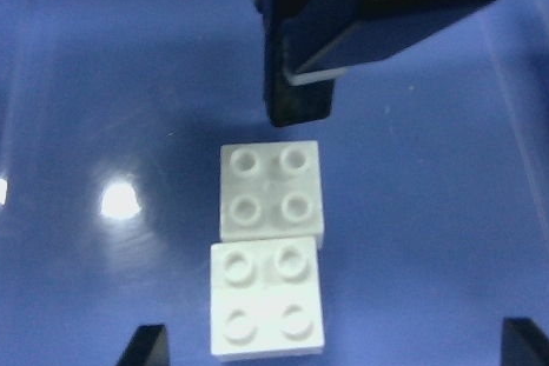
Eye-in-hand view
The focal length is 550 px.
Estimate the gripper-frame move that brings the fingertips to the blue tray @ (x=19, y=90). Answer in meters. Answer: left 0.120 m, up 0.071 m, forward 0.061 m
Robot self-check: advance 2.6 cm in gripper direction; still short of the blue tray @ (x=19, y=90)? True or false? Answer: true
